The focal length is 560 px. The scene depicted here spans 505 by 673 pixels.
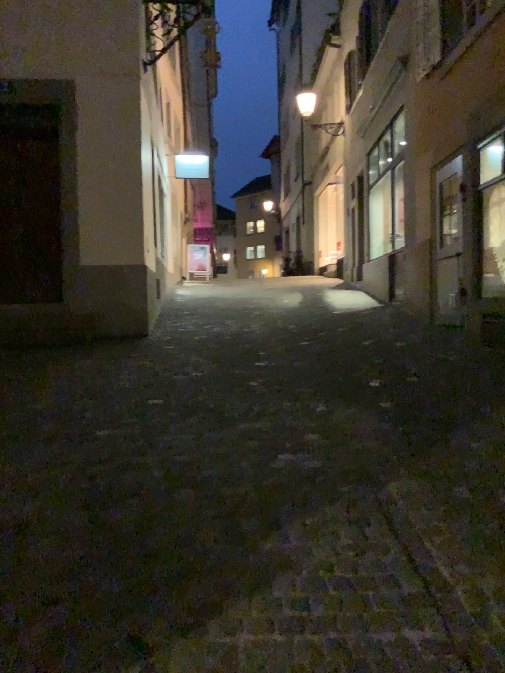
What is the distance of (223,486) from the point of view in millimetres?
2834

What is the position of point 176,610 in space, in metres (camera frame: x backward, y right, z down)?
(-1.90, -0.26, 0.96)

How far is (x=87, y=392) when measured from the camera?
14.3 feet

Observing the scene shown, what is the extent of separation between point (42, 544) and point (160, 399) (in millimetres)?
1971

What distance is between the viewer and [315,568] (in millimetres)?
2148

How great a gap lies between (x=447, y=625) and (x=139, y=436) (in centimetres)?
214

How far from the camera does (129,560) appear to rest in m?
2.18

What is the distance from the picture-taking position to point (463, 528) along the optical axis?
8.00ft

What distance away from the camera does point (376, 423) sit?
3803 millimetres

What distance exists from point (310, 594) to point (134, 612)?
62 cm

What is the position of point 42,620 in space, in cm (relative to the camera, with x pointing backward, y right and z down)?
(-183, -69, 96)

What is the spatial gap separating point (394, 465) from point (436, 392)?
4.89 feet

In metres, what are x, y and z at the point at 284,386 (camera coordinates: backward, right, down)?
(-4.66, 0.27, 0.48)

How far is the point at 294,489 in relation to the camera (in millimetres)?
2822

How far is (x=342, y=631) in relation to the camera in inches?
71.1

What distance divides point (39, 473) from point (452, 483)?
7.06 feet

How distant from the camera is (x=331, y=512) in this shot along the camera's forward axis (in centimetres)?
259
